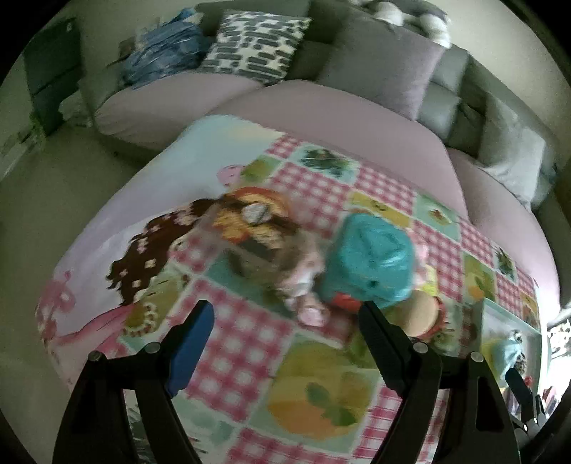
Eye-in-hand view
### Q: distance between the teal pouch at <371, 262> and the point at <339, 303>?
approx. 6.9 centimeters

### which is deeper the point at <254, 202> or the teal pouch at <371, 262>
the point at <254, 202>

### Need depth of the point at <337, 105> from the camera.
approx. 57.0 centimeters

### Say which is more distant from the camera: the pink garment at <303, 282> or the point at <339, 303>.
the point at <339, 303>

### Along the viewing direction, how far away is the point at <163, 181>?
approx. 31.3 centimeters

### How far into the scene is the point at <403, 136>, counting from the camera?
approx. 52.7 centimeters

